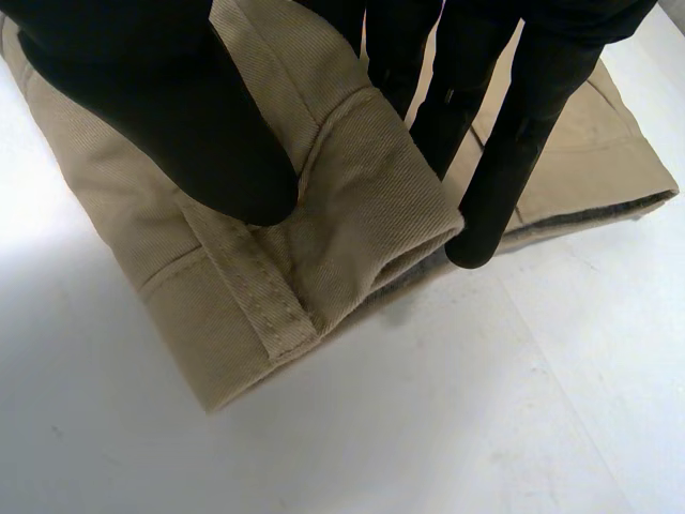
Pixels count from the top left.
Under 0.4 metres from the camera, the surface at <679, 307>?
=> yep
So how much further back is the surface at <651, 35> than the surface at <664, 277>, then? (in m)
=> The additional distance from the camera to the surface at <651, 35>, beyond the surface at <664, 277>, is 0.221 metres.
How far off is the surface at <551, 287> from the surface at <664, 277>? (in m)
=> Measured in 3D, the distance from the surface at <664, 277> to the surface at <551, 287> is 0.099 metres.
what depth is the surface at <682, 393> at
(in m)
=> The range from the camera to the surface at <682, 393> is 0.215 metres.
